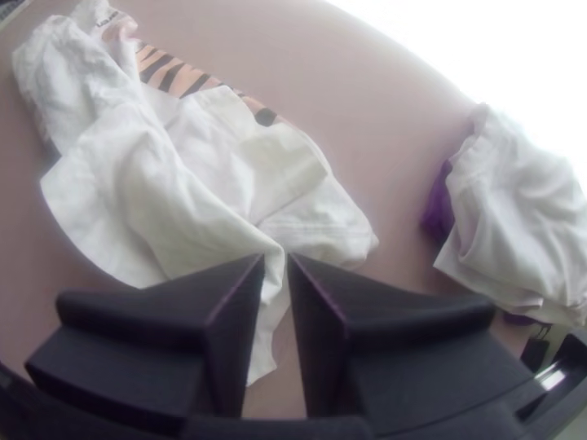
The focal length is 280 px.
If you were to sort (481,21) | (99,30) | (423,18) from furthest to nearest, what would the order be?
(423,18) → (481,21) → (99,30)

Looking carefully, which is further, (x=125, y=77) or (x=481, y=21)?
(x=481, y=21)

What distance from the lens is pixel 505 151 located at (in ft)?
0.708

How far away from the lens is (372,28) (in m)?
0.335

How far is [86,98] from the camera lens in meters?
0.204

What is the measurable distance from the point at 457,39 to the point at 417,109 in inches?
9.17

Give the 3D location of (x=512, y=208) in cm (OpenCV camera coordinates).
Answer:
(22.4, -0.4, 22.2)

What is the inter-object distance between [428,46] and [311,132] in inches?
10.83

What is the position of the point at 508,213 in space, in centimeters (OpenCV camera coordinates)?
(21.1, 0.1, 21.5)

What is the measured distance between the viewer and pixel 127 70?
21.6 centimetres

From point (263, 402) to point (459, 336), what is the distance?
242 millimetres

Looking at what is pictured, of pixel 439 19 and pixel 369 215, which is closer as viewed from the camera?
pixel 369 215

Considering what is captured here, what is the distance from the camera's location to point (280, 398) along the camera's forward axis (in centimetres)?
22.5

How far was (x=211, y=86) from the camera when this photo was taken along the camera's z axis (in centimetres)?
27.7

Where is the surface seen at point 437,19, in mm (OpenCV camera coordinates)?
(268, -346, 356)

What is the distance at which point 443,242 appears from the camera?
26.1cm

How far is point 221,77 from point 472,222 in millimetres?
303

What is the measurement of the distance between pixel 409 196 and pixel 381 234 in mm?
54

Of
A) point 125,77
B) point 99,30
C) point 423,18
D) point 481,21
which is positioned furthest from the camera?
point 423,18

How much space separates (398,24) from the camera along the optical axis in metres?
0.348

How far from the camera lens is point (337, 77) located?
0.303 m

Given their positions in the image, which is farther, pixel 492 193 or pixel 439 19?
pixel 439 19

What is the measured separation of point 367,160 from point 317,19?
228mm
